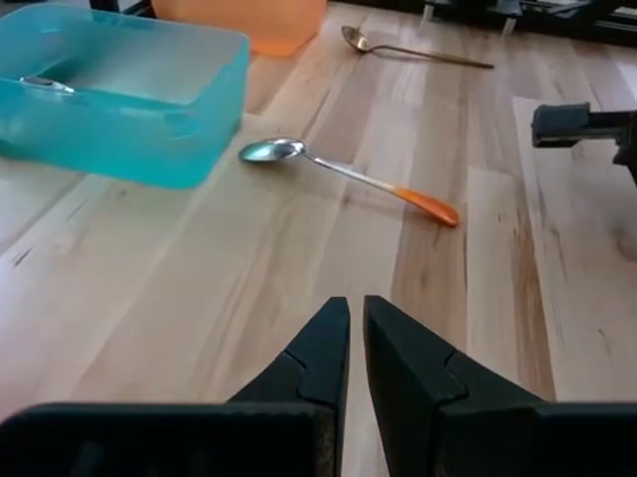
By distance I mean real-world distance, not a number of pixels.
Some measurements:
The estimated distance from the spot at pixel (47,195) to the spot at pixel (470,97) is 375 millimeters.
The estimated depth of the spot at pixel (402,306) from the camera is 239 millimeters.
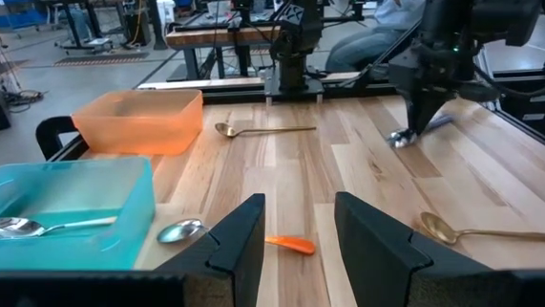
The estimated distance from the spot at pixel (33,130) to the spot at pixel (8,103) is 974 millimeters.
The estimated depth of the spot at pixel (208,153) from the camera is 489 millimeters.
